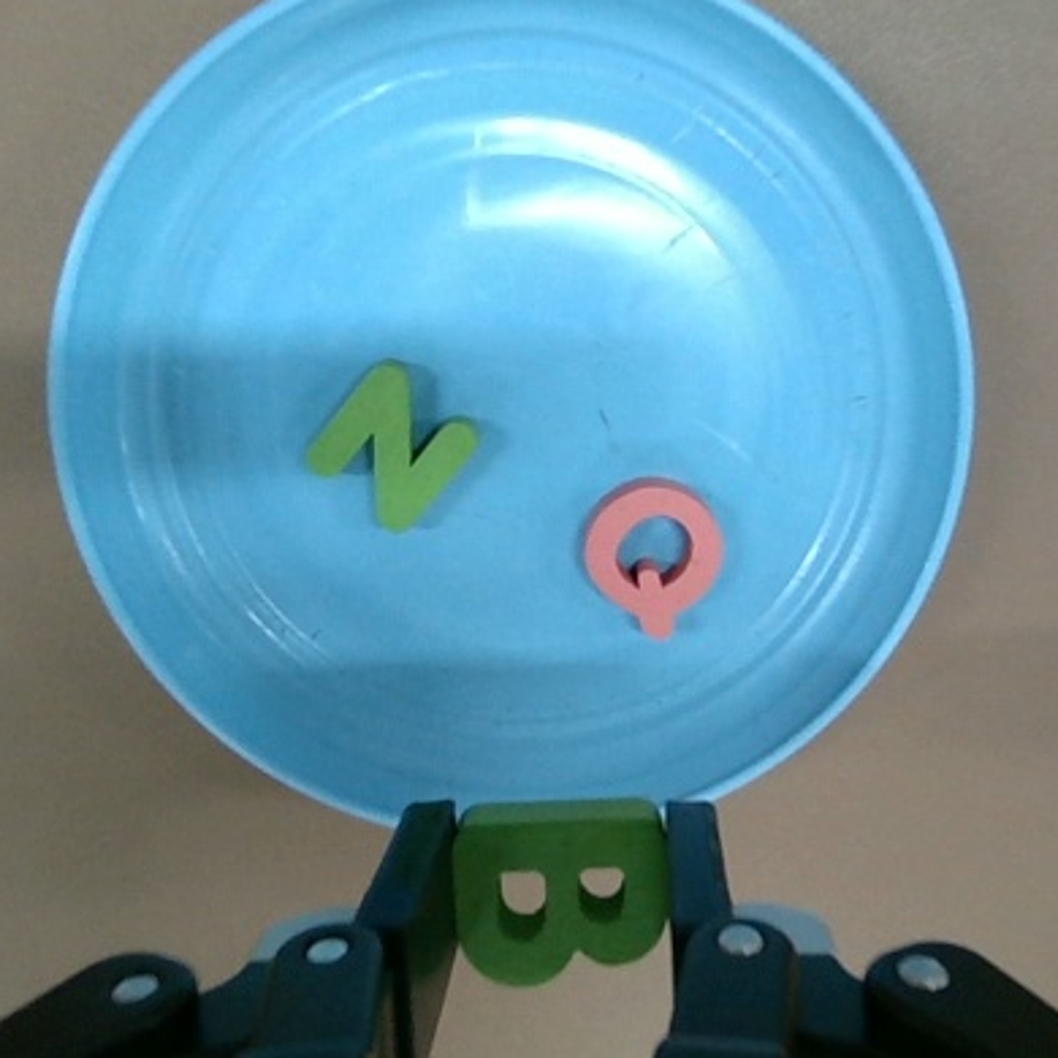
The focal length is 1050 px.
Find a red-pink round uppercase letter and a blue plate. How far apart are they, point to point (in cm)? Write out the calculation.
Red-pink round uppercase letter: at (655, 595), depth ≈ 25.1 cm
Blue plate: at (541, 174), depth ≈ 23.3 cm
Difference in the image plane ≈ 9.9 cm
Depth difference = 25.1 − 23.3 = 1.8 cm
Straight-line distance = √(difference in the image plane² + depth difference²) = √(9.9² + 1.8²) = 10.1 cm
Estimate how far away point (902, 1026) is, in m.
0.103
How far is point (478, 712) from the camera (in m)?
0.258
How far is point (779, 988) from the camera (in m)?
0.108
